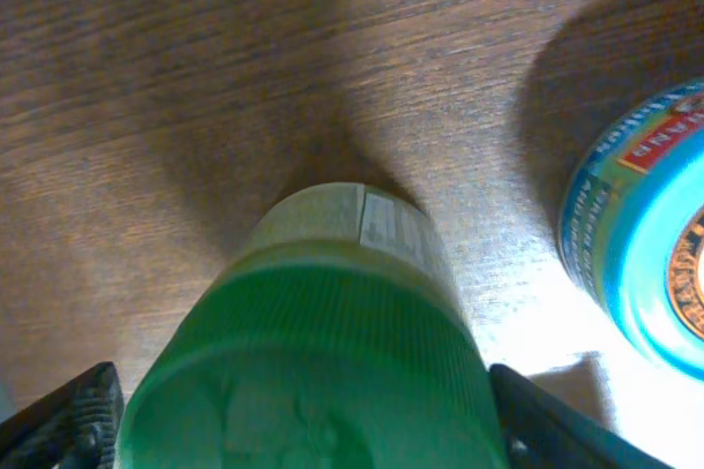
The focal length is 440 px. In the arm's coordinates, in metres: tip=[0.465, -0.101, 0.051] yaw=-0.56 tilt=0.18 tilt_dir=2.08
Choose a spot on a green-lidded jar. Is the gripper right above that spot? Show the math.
Green-lidded jar: pixel (317, 372)
Going straight down, the gripper lands at: (331, 271)
Gap right in the picture ≈ 0.007 m (measured in the arm's xy plane; from this camera angle, the point appears left of the landing spot)
Gap up in the picture ≈ 0.024 m (measured in the arm's xy plane; from this camera angle, the point appears below the landing spot)
Picture right, in the arm's axes = (cos(yaw), sin(yaw)) = (cos(-0.56), sin(-0.56)) = (0.847, -0.531)
Picture up, in the arm's axes = (-sin(yaw), cos(yaw)) = (0.531, 0.847)
Move = gap right * picture right + gap up * picture up = 0.007 * (0.847, -0.531) + 0.024 * (0.531, 0.847) = (0.019, 0.017) m
New position = tip + move = (0.465, -0.101) + (0.019, 0.017) = (0.484, -0.084) m
Length of the move = sqrt(0.019^2 + 0.017^2) = 0.025 m
Lined up (within 0.02 m)? 0.025 >= 0.02, so no
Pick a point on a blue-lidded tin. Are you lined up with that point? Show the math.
Blue-lidded tin: pixel (650, 210)
Going straight down, the gripper lands at: (331, 271)
Gap right in the picture ≈ 0.072 m
Gap up in the picture ≈ 0.037 m
Picture right, in the arm's axes = (cos(yaw), sin(yaw)) = (cos(-0.56), sin(-0.56)) = (0.847, -0.531)
Picture up, in the arm's axes = (-sin(yaw), cos(yaw)) = (0.531, 0.847)
Move = gap right * picture right + gap up * picture up = 0.072 * (0.847, -0.531) + 0.037 * (0.531, 0.847) = (0.081, -0.007) m
New position = tip + move = (0.465, -0.101) + (0.081, -0.007) = (0.546, -0.108) m
Length of the move = sqrt(0.081^2 + (-0.007)^2) = 0.081 m
Lined up (within 0.02 m)? 0.081 >= 0.02, so no
